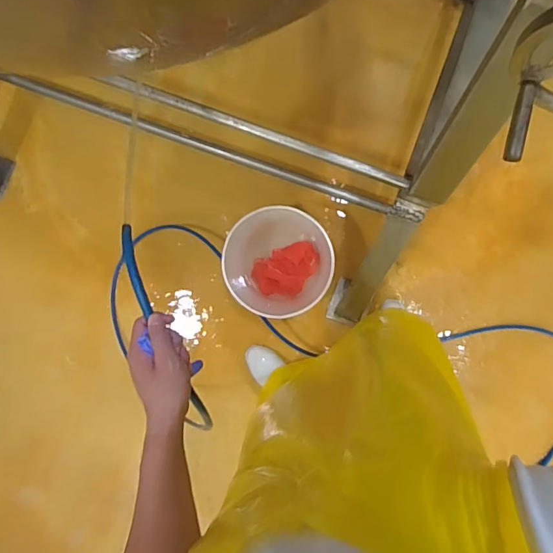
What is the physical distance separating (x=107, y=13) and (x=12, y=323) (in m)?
1.40

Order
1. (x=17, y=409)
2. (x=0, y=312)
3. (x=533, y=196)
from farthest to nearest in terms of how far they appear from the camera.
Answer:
(x=17, y=409) > (x=0, y=312) > (x=533, y=196)

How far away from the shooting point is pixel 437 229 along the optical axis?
1.45 metres

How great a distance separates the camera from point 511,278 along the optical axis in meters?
1.38

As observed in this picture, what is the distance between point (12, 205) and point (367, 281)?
3.773 feet

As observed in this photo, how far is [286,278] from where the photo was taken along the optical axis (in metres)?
1.39

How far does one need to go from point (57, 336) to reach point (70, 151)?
660 millimetres

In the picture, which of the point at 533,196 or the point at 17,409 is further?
the point at 17,409

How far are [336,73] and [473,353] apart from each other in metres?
0.99

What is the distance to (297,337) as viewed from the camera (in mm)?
1466

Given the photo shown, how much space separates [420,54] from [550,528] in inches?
60.53

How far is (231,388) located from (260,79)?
3.279 ft

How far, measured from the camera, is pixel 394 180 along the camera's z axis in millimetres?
953

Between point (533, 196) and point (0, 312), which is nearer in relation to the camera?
point (533, 196)

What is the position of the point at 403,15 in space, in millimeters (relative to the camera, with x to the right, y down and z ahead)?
(425, -870, 1509)

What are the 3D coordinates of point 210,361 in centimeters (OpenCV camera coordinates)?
(-20.9, 27.0, 146.8)

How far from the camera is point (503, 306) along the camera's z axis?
1.40 meters

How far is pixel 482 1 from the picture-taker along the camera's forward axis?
2.959 ft

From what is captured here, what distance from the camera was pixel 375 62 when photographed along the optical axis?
4.677 ft

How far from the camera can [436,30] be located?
142.5 centimetres

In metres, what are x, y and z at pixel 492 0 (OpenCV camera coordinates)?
(0.425, -0.542, 0.882)

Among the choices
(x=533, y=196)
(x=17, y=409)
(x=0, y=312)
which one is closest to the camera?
(x=533, y=196)

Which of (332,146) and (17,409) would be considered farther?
(17,409)
